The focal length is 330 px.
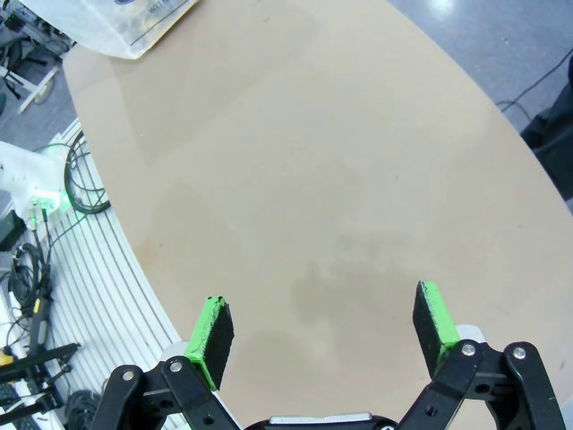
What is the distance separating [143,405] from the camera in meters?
0.09

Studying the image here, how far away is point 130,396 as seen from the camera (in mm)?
78

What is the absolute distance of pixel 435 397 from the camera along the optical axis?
6.8 cm

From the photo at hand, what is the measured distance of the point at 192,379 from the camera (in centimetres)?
8.6

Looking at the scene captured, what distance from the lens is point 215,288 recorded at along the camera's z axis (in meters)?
0.37

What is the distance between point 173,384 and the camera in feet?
0.28

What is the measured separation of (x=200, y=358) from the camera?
0.10 metres
